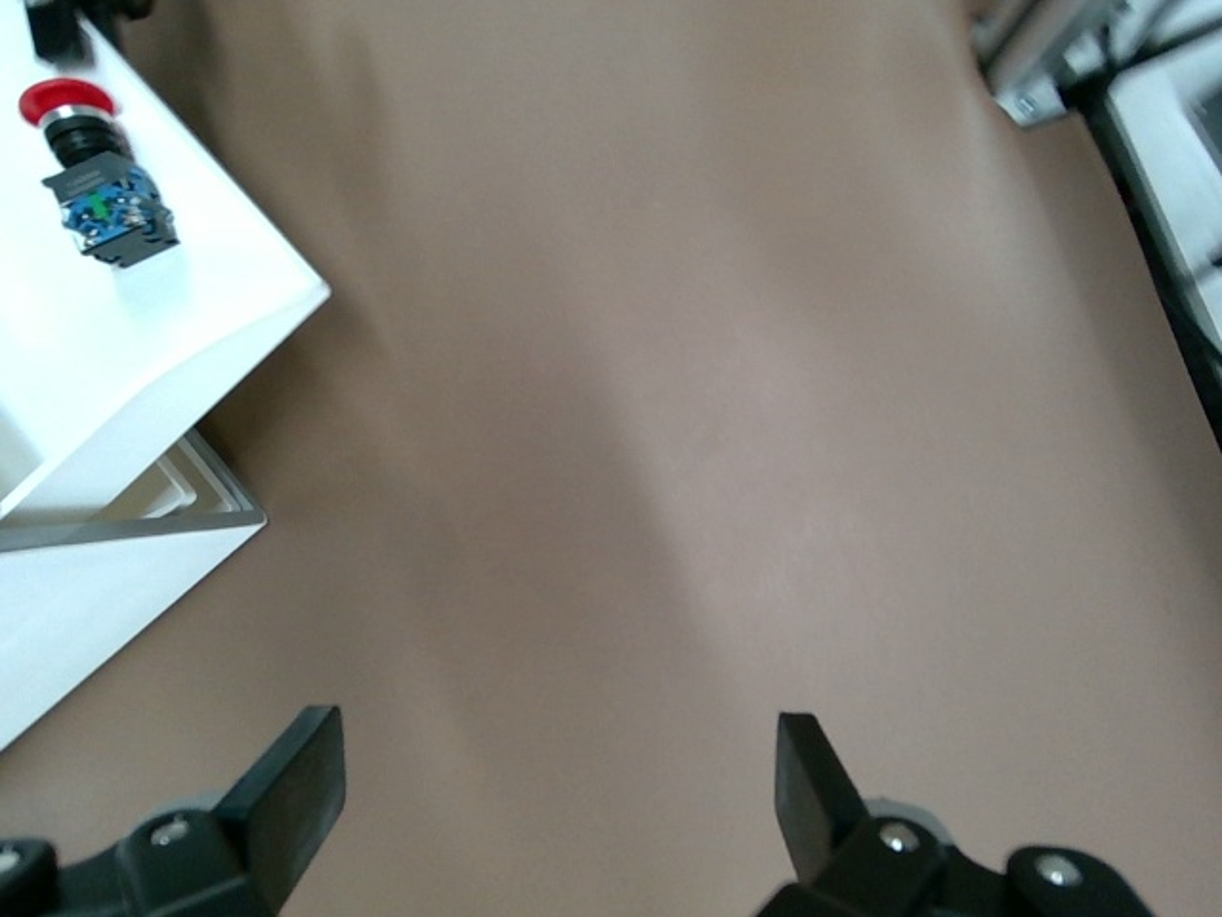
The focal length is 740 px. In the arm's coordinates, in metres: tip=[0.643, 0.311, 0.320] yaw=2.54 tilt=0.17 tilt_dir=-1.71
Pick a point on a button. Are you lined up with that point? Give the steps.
Button: pixel (86, 165)
Going straight down, the gripper lands at: (632, 567)
Offset right in the picture ≈ -0.234 m
Offset up in the picture ≈ 0.202 m
Picture right, in the arm's axes = (cos(yaw), sin(yaw)) = (cos(2.54), sin(2.54)) = (-0.824, 0.566)
Picture up, in the arm's axes = (-sin(yaw), cos(yaw)) = (-0.566, -0.824)
Move = offset right × picture right + offset up × picture up = -0.234 × (-0.824, 0.566) + 0.202 × (-0.566, -0.824) = (0.078, -0.299) m
Goal = tip + move = (0.643, 0.311) + (0.078, -0.299) = (0.721, 0.012) m
Distance to move = √(0.078² + (-0.299)²) = 0.309 m
Lined up (within 0.02 m)? 0.309 ≥ 0.02, so no
